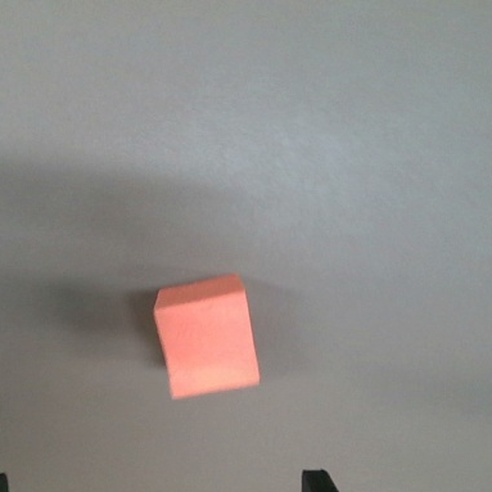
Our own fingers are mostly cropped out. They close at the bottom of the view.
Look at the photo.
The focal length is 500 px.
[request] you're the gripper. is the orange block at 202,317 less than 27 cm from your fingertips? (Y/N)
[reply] Y
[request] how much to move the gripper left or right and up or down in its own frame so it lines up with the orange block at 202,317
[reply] right: 2.0 cm, up: 3.0 cm
